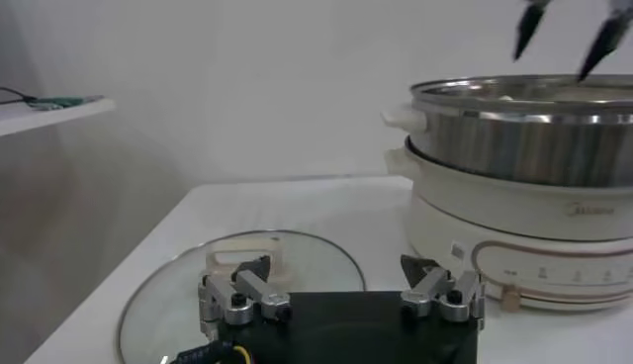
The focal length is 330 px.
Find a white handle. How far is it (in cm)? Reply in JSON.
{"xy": [403, 118], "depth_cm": 37.7}
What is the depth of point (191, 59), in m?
0.653
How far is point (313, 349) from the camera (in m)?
0.134
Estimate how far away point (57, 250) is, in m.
0.815
